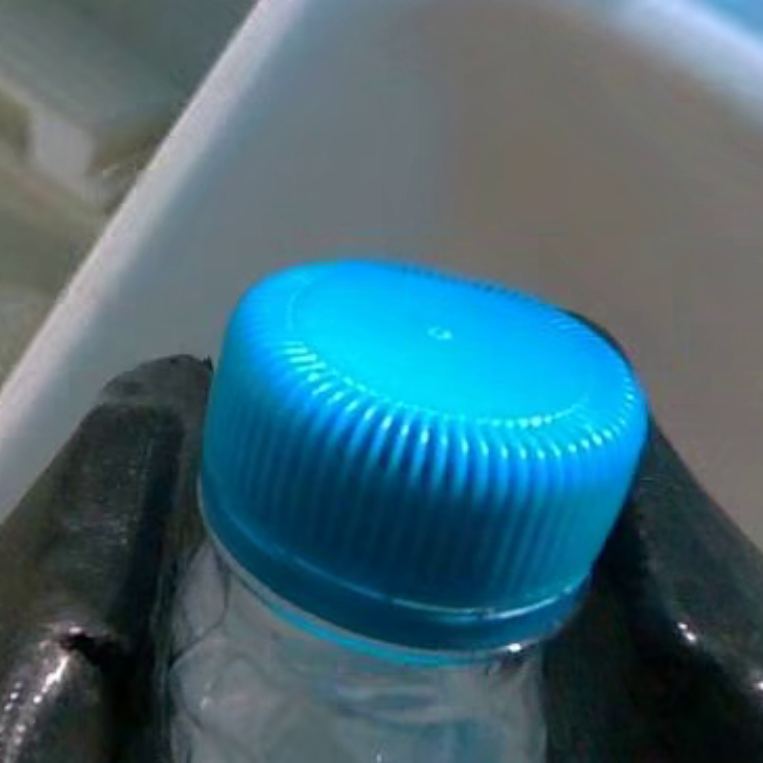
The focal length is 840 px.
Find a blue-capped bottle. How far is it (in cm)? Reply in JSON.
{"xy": [426, 437], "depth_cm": 5.6}
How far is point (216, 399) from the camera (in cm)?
6.6
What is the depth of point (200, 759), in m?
0.07
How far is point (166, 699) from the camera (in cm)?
6.5
